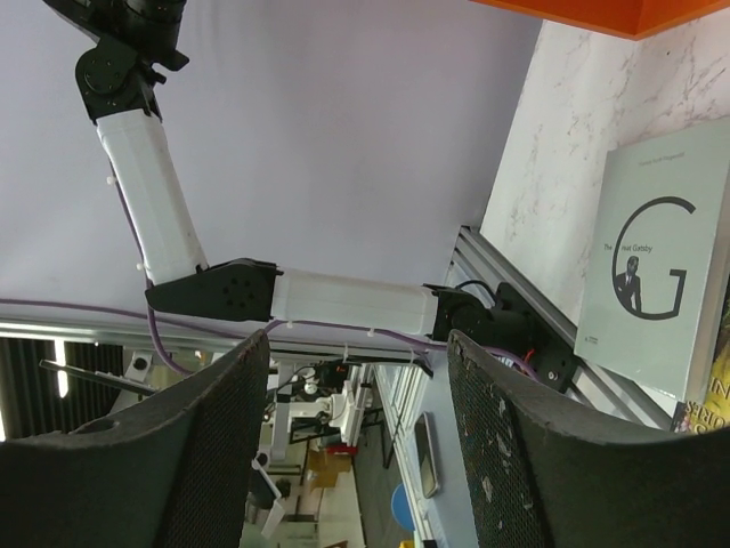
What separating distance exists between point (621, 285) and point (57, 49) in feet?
2.613

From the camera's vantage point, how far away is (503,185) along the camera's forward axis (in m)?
0.716

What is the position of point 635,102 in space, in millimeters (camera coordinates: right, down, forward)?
(282, -178, 456)

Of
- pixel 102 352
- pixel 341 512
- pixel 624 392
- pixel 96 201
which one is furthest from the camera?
pixel 341 512

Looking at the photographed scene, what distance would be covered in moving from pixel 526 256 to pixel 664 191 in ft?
0.854

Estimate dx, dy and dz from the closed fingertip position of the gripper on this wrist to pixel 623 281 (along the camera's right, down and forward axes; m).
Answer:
(0.245, -0.015, 0.263)

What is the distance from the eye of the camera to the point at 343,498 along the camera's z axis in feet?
16.582

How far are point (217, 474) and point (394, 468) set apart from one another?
3.897m

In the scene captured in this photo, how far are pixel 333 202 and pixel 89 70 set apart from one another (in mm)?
433

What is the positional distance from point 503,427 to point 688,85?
45.5 centimetres

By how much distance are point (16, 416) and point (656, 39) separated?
405.8cm

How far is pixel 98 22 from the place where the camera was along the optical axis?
1.464 feet

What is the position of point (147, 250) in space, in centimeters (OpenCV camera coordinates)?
(-22.4, -2.5, 46.2)

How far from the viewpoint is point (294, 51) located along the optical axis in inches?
26.93

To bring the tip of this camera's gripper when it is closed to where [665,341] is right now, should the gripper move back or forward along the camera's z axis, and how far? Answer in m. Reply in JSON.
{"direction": "forward", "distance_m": 0.202}

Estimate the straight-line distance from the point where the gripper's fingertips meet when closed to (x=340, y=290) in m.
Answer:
0.364

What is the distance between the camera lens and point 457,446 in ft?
2.504

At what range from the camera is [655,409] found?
394 mm

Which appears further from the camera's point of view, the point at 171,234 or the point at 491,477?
the point at 171,234

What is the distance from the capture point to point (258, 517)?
2.598ft

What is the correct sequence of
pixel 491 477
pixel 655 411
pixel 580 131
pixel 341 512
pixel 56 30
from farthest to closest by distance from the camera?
1. pixel 341 512
2. pixel 56 30
3. pixel 580 131
4. pixel 655 411
5. pixel 491 477

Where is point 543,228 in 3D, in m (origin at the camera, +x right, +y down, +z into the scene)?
(0.241, -0.061, 0.593)

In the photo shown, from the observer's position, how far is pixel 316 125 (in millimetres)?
737

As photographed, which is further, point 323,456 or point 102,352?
point 323,456

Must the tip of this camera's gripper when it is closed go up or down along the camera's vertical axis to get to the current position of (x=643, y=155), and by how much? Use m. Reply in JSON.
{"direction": "up", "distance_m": 0.131}

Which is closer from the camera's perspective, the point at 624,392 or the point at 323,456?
the point at 624,392

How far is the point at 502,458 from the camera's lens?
0.288 ft
